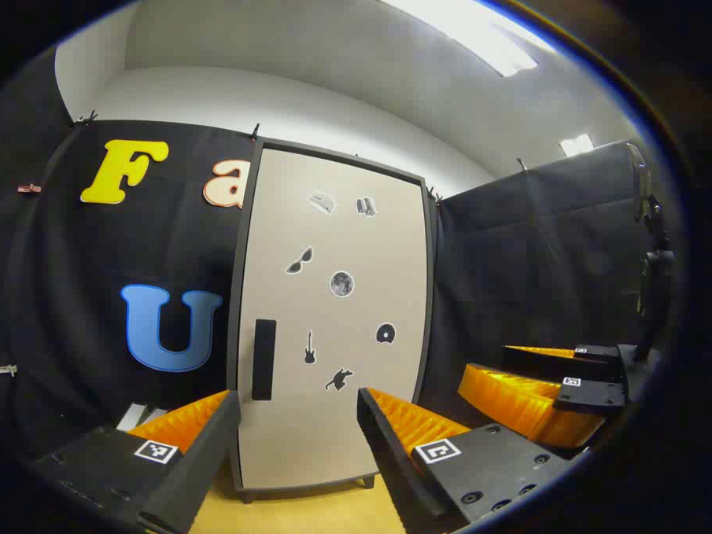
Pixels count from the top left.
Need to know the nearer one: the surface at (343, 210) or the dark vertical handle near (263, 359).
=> That would be the dark vertical handle near (263, 359).
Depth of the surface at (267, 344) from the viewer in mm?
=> Around 334 millimeters.
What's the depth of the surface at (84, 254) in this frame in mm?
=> About 435 millimeters.
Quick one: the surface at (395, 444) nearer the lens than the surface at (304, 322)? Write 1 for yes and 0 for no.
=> 1
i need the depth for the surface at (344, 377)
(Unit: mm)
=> The depth is 410 millimeters.
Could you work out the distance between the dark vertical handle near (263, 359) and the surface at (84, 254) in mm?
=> I'd say 737 millimeters.
